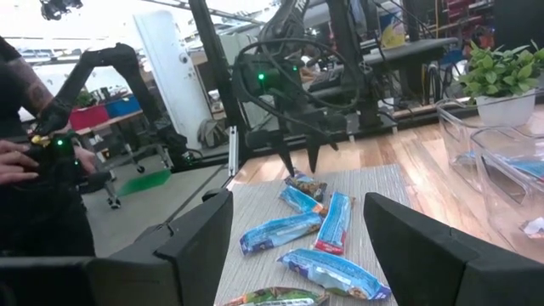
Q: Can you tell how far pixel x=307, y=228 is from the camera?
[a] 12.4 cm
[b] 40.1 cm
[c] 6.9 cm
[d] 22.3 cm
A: b
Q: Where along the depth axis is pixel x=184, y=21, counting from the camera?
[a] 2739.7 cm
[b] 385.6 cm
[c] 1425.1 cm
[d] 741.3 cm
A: b
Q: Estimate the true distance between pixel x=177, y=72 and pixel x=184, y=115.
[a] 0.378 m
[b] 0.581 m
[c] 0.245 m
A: b
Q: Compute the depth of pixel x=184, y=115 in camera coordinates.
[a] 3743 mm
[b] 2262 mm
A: a
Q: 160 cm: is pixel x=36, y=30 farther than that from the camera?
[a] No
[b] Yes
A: b
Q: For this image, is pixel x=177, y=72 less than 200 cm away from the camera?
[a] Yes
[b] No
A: b
